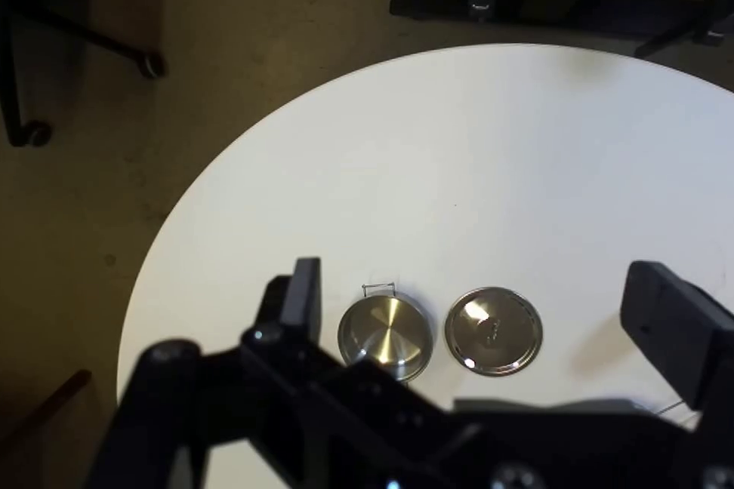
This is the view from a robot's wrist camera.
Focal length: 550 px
Prompt: Estimate the camera's range to the lid at (x=494, y=327).
Response: 589 millimeters.

Prompt: teleop here, will the lid at (x=494, y=327) fit between the pads at 50 millimeters open? (Y/N)
Response: N.

